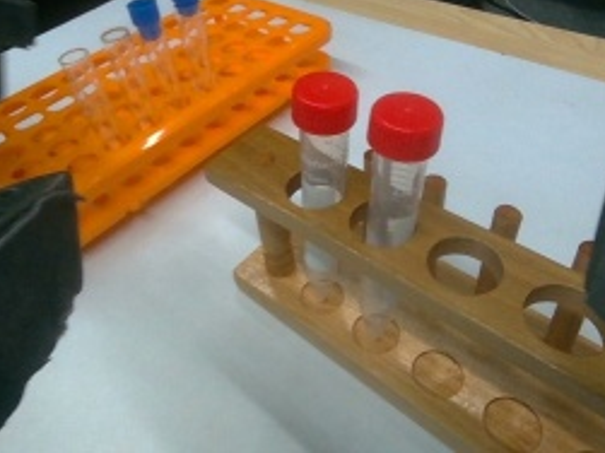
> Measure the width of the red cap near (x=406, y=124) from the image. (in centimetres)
1.8 cm
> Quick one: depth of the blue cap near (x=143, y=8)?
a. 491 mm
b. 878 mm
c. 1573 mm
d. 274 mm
d
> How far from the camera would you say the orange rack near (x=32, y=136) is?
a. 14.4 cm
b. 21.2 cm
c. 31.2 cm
c
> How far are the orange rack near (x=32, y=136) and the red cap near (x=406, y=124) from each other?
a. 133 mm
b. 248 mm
b
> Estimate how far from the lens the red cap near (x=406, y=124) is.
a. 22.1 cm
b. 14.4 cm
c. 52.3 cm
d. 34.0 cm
b
